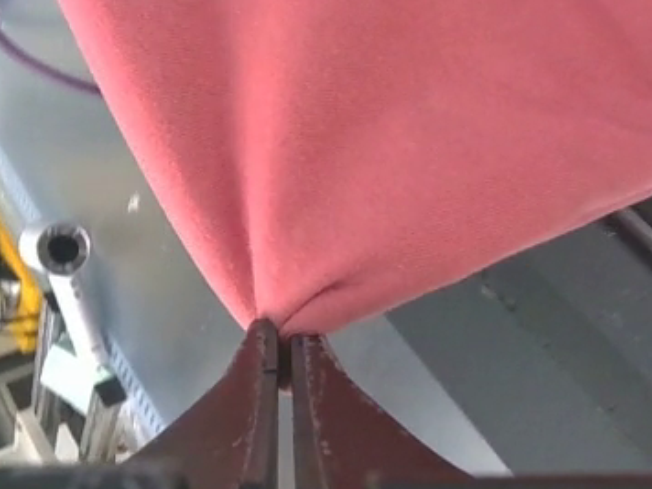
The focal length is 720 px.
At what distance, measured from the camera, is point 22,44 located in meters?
0.62

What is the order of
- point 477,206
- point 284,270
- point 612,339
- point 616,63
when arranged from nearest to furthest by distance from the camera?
point 284,270
point 477,206
point 616,63
point 612,339

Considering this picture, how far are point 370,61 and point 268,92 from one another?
0.098 ft

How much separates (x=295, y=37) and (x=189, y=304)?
1.308 ft

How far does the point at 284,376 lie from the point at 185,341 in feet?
1.53

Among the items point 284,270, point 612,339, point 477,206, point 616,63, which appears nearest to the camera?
point 284,270

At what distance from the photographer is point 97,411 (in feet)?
2.29

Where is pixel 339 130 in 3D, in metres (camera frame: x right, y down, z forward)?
(0.003, -0.027, 0.163)

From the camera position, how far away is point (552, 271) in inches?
11.98

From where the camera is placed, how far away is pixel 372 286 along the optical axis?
149mm

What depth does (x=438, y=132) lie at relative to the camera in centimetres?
17.6

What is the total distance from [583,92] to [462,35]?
1.57 inches

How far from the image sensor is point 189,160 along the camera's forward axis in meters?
0.15

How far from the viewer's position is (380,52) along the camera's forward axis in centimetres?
17.7

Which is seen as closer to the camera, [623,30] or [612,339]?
[623,30]

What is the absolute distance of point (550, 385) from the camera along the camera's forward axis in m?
0.32

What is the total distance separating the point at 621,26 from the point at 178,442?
190 millimetres

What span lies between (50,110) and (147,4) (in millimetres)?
514

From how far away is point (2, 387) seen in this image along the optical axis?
2116mm

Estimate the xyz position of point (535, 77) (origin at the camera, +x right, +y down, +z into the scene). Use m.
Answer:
(0.057, -0.047, 0.198)

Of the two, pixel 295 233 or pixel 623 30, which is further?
pixel 623 30

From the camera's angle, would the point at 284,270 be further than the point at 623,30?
No

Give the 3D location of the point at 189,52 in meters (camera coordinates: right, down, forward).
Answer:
(-0.032, -0.044, 0.159)
